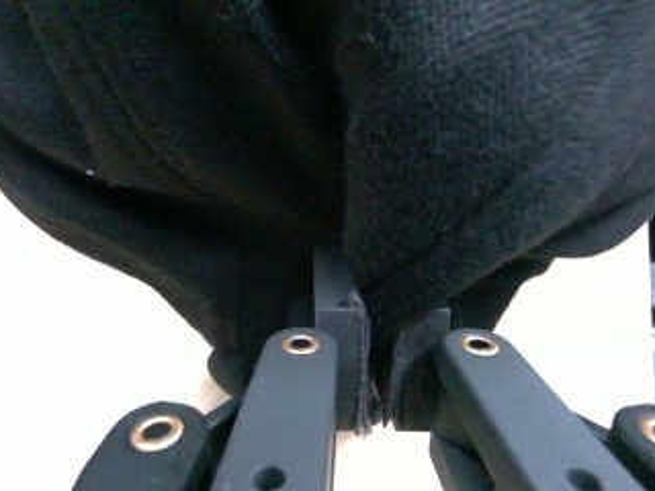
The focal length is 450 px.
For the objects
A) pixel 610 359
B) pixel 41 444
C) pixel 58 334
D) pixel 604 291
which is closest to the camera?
pixel 41 444

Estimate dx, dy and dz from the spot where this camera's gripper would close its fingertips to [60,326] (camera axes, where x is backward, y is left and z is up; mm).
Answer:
(-166, 179, -44)

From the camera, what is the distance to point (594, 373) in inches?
11.80

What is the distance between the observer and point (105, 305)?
29.9 centimetres

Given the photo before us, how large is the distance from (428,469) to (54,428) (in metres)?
0.194

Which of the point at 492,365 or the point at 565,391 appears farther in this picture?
the point at 565,391

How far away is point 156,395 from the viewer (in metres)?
0.248

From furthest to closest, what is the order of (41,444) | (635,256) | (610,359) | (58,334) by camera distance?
(635,256) > (610,359) > (58,334) > (41,444)

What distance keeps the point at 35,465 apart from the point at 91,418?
3.0cm

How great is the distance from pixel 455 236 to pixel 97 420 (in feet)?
0.746

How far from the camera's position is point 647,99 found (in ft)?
0.266

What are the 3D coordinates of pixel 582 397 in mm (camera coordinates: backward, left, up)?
(-281, -162, -97)

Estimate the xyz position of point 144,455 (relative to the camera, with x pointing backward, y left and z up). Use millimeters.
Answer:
(-52, 22, -25)

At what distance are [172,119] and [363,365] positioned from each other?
0.064 meters

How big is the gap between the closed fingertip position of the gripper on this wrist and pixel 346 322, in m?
0.036

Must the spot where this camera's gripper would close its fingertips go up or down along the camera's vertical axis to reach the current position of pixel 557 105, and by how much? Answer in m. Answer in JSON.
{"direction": "up", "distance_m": 0.030}

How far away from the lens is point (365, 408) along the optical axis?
85 millimetres

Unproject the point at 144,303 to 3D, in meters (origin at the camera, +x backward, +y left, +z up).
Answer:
(-0.305, 0.126, -0.040)

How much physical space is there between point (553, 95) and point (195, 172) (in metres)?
0.074

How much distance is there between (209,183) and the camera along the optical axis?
104 millimetres

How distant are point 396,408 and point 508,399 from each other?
0.030m

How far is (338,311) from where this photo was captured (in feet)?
0.255

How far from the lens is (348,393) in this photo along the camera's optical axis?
83 mm

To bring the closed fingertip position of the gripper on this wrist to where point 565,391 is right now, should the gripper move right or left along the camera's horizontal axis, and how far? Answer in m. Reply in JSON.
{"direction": "right", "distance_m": 0.144}

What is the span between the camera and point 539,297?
36.3 cm

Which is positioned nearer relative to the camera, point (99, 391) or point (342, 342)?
point (342, 342)

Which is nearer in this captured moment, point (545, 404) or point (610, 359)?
point (545, 404)
